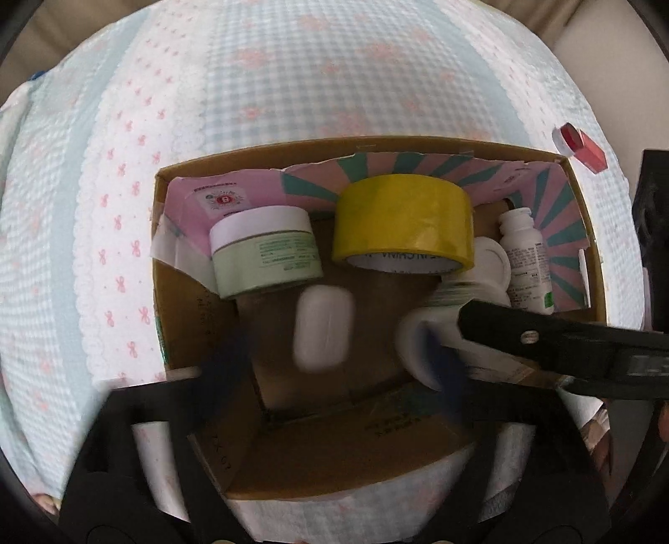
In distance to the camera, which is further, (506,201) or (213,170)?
(506,201)

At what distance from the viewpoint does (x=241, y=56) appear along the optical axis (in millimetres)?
243

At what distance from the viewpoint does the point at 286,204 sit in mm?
161

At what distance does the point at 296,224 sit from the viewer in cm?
15.6

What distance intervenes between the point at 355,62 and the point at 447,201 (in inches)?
10.09

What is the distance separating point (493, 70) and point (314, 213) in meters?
0.45

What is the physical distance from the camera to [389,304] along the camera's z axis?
0.698 ft

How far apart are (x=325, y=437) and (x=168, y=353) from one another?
119 millimetres

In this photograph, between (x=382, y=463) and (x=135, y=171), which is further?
(x=135, y=171)

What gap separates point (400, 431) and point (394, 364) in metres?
0.07

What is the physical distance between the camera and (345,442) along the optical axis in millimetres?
138

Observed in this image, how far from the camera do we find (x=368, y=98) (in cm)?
25.2

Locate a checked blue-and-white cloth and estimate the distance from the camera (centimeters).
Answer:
(292, 84), 24.3 centimeters

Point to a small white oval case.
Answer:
(322, 330)

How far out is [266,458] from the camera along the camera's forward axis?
125mm

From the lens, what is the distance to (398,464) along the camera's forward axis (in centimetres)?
10.3

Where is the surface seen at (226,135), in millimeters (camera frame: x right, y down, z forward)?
(-110, -128, 226)

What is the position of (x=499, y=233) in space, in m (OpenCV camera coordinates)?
(0.179, -0.030, 0.237)

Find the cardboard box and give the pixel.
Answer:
[584,234]

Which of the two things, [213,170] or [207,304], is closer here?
[213,170]
